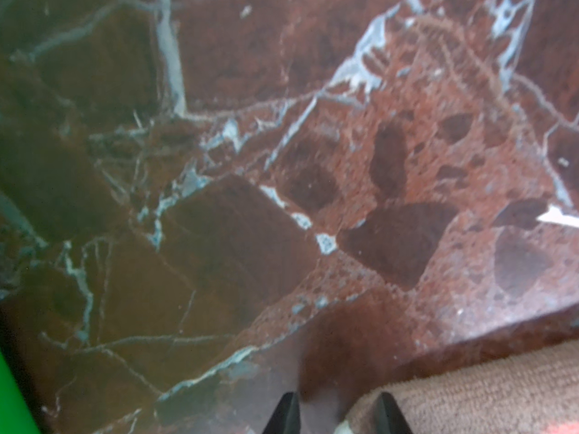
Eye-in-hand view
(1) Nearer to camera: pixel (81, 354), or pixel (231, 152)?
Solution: That would be pixel (231, 152).
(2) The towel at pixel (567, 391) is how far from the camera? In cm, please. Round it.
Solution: Roughly 7 cm from the viewpoint.
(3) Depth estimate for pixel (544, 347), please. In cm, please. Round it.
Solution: Depth: 7 cm.
